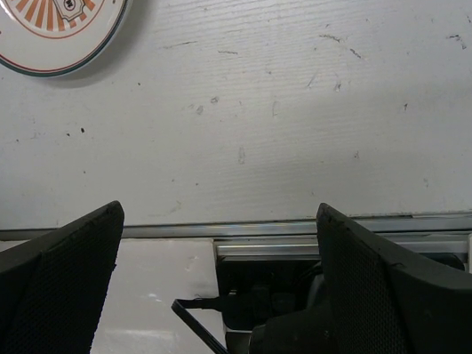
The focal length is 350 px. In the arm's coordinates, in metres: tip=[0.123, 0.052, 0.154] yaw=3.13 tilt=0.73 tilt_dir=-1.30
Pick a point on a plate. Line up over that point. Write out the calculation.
Plate: pixel (44, 12)
Where the gripper would land: (269, 158)
Gap right in the image ~ -0.199 m
Gap up in the image ~ 0.122 m
Image right, in the arm's axes = (cos(yaw), sin(yaw)) = (cos(3.13), sin(3.13)) = (-1.000, 0.012)
Image up, in the arm's axes = (-sin(yaw), cos(yaw)) = (-0.012, -1.000)
Move = gap right * image right + gap up * image up = -0.199 * (-1.000, 0.012) + 0.122 * (-0.012, -1.000) = (0.198, -0.124) m
Target = tip + move = (0.123, 0.052) + (0.198, -0.124) = (0.321, -0.072) m
Distance to move = sqrt(0.198**2 + (-0.124)**2) = 0.234 m
Lined up before the move (within 0.02 m)? 0.234 >= 0.02, so no
